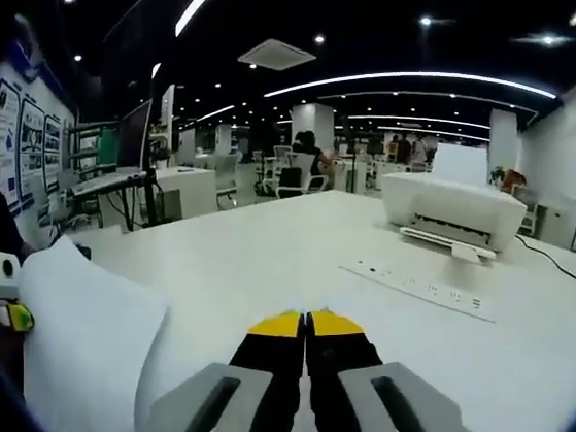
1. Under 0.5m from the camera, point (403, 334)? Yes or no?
yes
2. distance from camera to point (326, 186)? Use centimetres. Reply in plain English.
Seen from the camera, point (326, 186) lies at a depth of 343.5cm.
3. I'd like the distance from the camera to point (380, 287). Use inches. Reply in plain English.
Point (380, 287) lies at roughly 12.0in from the camera.
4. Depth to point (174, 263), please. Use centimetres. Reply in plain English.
In camera coordinates, point (174, 263) has a depth of 36.6cm.
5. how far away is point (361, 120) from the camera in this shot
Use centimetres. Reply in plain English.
Point (361, 120) appears at a camera distance of 521.3cm.
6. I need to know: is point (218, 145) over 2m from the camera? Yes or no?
yes
